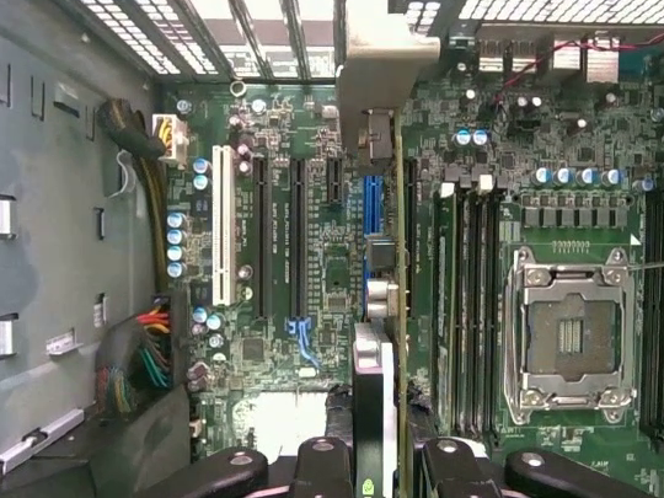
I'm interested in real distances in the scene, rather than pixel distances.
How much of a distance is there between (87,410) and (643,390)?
0.953ft

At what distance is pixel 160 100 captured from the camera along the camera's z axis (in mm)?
275

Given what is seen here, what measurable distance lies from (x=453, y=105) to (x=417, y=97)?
21 millimetres

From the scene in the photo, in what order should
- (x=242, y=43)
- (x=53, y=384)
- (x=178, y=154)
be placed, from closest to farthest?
(x=53, y=384) → (x=242, y=43) → (x=178, y=154)

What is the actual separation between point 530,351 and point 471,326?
3.8 centimetres

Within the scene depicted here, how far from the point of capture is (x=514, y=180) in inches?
10.73

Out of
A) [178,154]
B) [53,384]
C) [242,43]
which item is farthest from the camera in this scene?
[178,154]

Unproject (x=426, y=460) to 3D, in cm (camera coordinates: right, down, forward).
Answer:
(2.0, 4.5, 10.2)

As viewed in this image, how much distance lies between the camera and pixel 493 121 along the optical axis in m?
0.272

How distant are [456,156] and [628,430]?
0.626ft

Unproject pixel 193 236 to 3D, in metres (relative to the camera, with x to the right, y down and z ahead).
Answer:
(-0.077, -0.007, 0.275)

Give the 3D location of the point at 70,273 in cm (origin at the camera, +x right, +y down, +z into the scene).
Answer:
(-10.4, 1.0, 19.6)

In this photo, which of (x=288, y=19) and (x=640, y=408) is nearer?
(x=288, y=19)

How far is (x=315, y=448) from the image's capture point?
0.346ft

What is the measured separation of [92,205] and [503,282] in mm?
213

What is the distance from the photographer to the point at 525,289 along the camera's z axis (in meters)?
0.268

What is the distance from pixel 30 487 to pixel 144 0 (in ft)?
0.555

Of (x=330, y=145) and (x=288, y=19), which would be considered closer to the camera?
(x=288, y=19)

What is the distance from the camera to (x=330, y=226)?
27.5cm

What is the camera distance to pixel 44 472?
0.500 feet

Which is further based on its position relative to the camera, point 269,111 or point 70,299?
point 269,111

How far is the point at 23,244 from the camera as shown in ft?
0.550

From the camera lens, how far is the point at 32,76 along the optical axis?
0.173m
